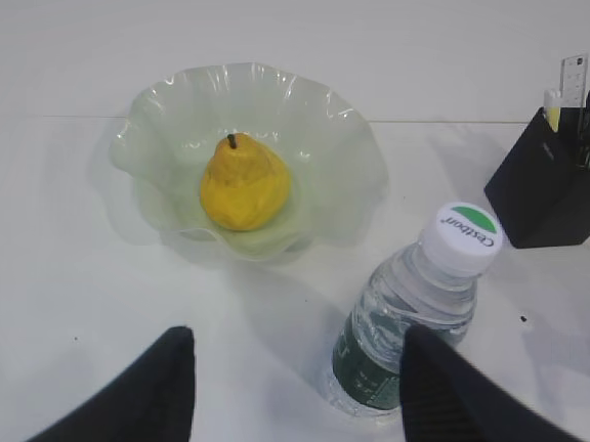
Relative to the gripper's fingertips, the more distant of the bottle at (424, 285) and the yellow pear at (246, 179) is the yellow pear.
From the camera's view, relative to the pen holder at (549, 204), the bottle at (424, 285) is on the left.
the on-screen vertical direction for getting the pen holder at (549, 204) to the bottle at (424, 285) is down
